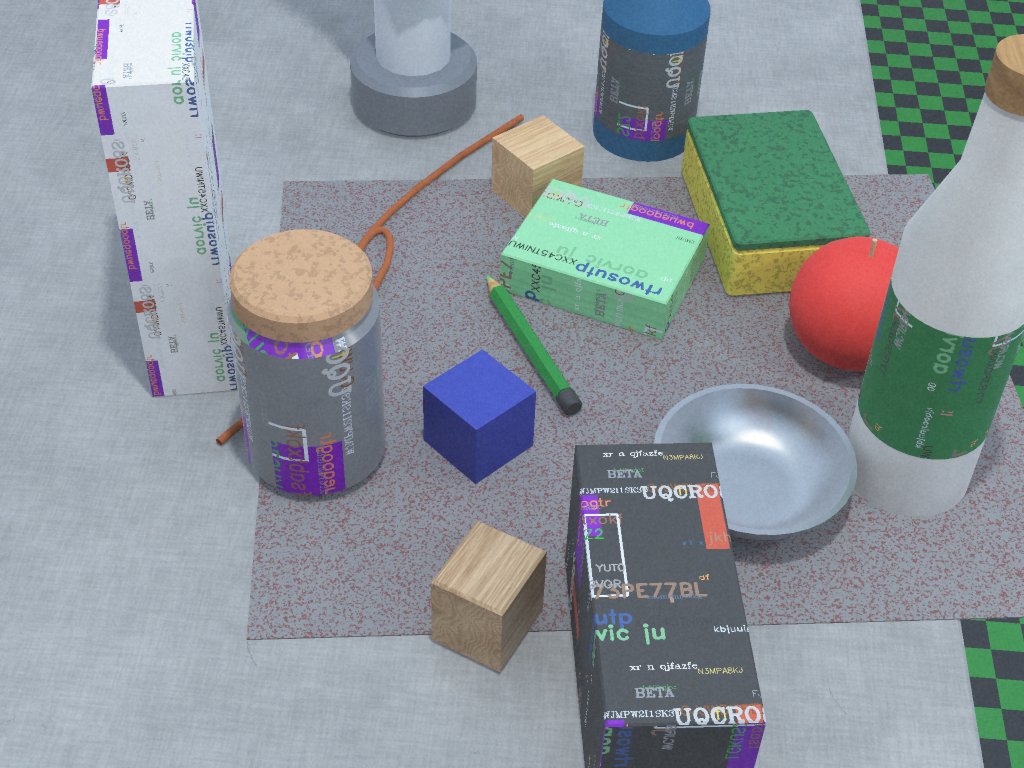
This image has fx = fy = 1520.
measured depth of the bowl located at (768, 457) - 28.6in
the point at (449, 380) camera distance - 27.9in
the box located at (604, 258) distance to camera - 31.2in
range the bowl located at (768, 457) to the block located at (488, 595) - 7.0in
